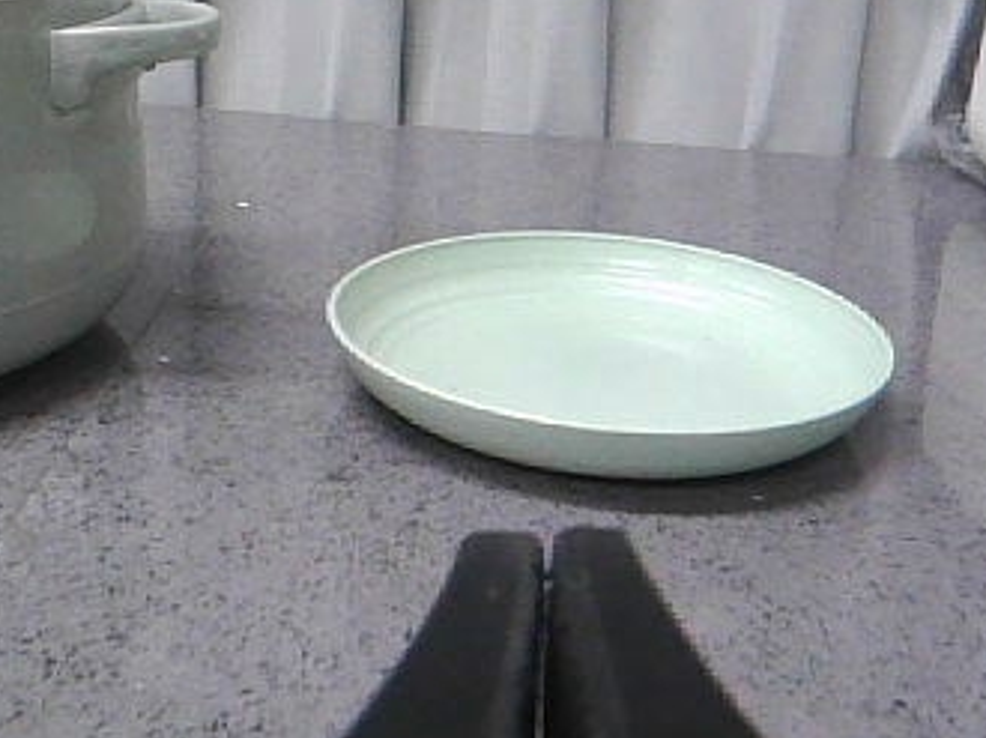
the cream round plate lateral offset from jaws (cm) ... right by 1.8
fingertip approach distance the cream round plate (cm) ... 39.7
